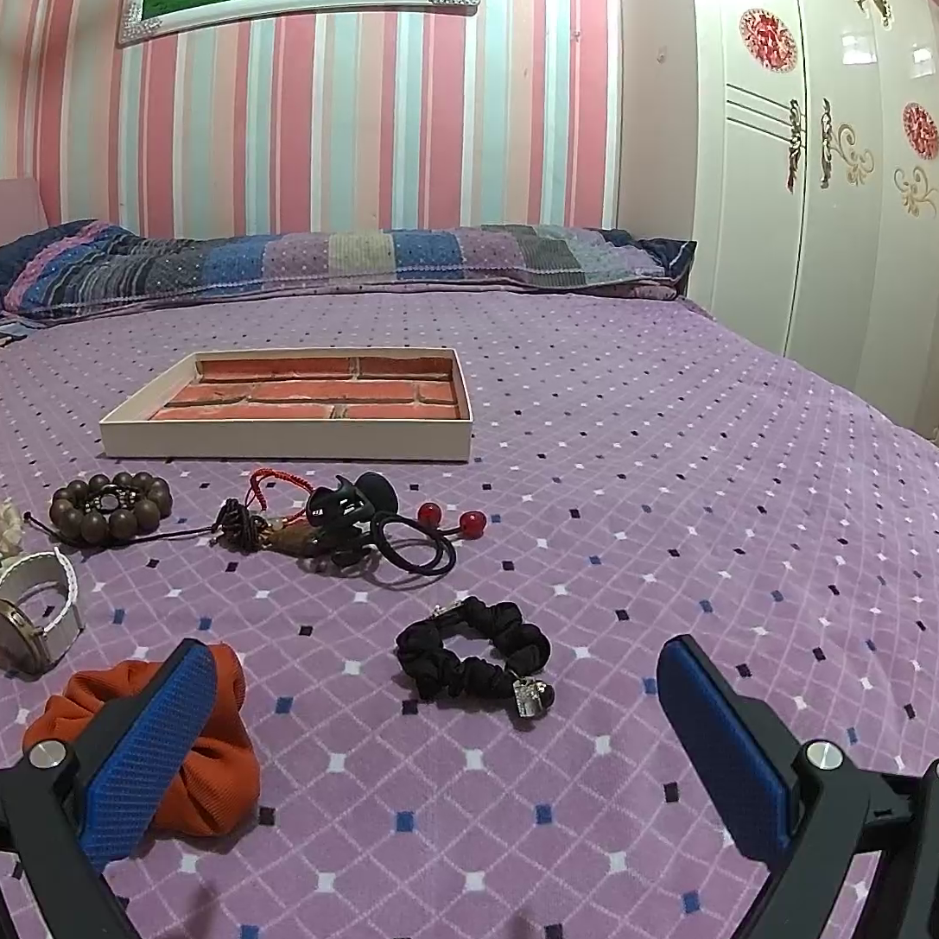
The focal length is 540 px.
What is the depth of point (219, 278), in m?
1.179
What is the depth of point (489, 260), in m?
1.248
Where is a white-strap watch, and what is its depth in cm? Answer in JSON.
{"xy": [27, 646], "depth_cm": 19.9}
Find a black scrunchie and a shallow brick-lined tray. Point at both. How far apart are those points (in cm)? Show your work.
Black scrunchie: at (434, 669), depth: about 21.2 cm
Shallow brick-lined tray: at (377, 404), depth: about 54.5 cm
Difference in the image plane: about 17.3 cm
Depth difference = 54.5 - 21.2 = 33.3 cm
Distance = sqrt(difference in the image plane^2 + depth difference^2) = sqrt(17.3^2 + 33.3^2) = 37.5 cm
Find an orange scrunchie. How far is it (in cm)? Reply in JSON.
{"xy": [214, 790], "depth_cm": 15.0}
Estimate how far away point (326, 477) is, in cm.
40.6
